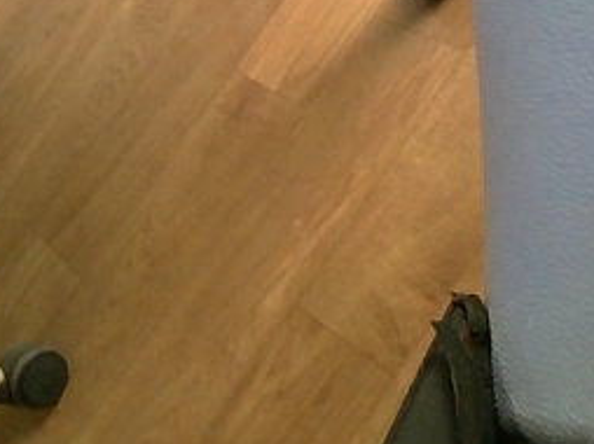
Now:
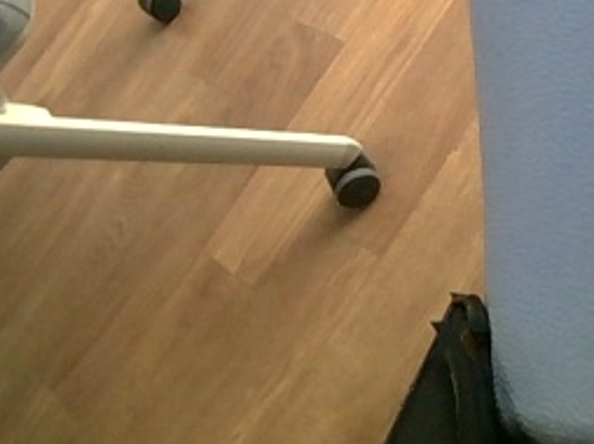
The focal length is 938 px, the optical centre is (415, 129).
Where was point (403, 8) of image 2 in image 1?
out of view
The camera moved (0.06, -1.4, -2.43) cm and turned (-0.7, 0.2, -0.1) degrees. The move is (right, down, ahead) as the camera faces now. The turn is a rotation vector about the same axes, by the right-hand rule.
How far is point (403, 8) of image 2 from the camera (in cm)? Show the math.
Same point in image 1: out of view, so can't triangulate
Estimated depth ≈ 103.8 cm
